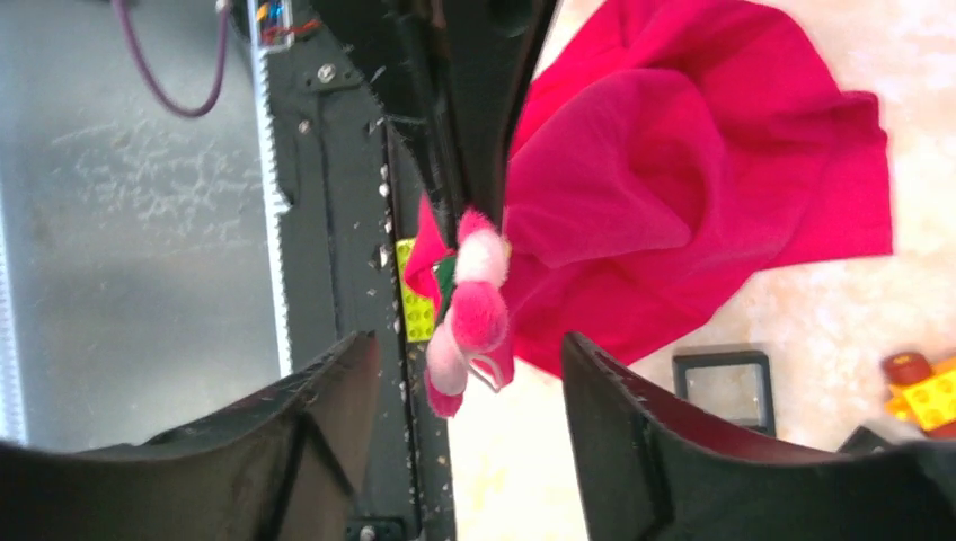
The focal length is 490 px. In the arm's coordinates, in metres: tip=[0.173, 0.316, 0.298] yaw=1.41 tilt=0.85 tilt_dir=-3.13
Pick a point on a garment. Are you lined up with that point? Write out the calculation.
Garment: at (698, 171)
Going straight down, the gripper lands at: (465, 341)
Gap right in the picture ≈ 0.121 m
Gap up in the picture ≈ 0.089 m
Picture right, in the arm's axes = (cos(yaw), sin(yaw)) = (cos(1.41), sin(1.41)) = (0.160, 0.987)
Picture up, in the arm's axes = (-sin(yaw), cos(yaw)) = (-0.987, 0.160)
Move = gap right × picture right + gap up × picture up = 0.121 × (0.160, 0.987) + 0.089 × (-0.987, 0.160) = (-0.068, 0.134) m
Goal = tip + move = (0.173, 0.316) + (-0.068, 0.134) = (0.105, 0.450) m
Distance to move = √((-0.068)² + 0.134²) = 0.150 m
Lined up (within 0.02 m)? 0.150 ≥ 0.02, so no
